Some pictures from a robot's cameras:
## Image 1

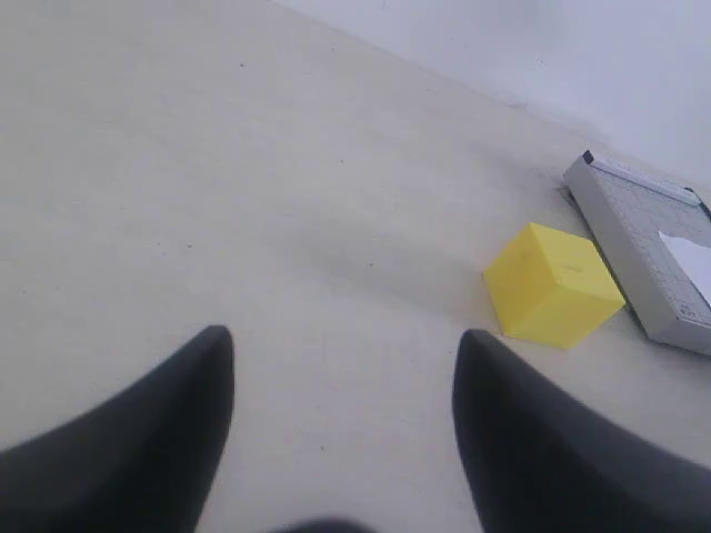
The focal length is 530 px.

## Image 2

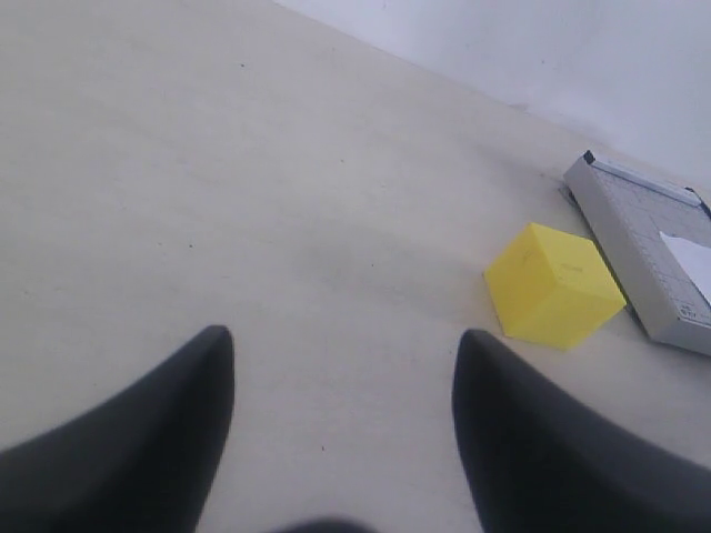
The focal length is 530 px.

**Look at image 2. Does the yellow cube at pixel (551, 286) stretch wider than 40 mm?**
Yes

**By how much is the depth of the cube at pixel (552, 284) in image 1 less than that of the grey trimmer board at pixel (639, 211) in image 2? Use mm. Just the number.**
194

